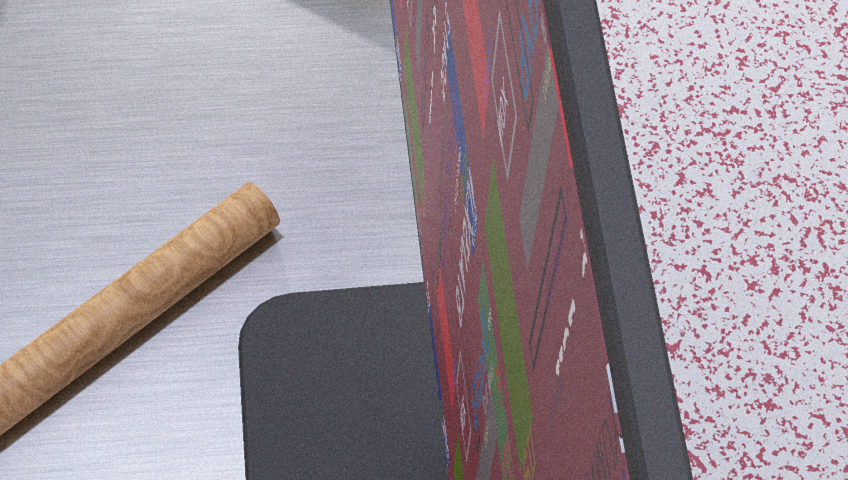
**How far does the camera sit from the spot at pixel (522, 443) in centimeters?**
Seen from the camera, the spot at pixel (522, 443) lies at a depth of 36.8cm.

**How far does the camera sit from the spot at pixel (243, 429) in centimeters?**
Seen from the camera, the spot at pixel (243, 429) lies at a depth of 68.8cm.

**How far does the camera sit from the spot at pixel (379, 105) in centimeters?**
Seen from the camera, the spot at pixel (379, 105) lies at a depth of 78.5cm.

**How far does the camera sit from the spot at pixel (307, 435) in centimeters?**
Seen from the camera, the spot at pixel (307, 435) lies at a depth of 68.6cm.

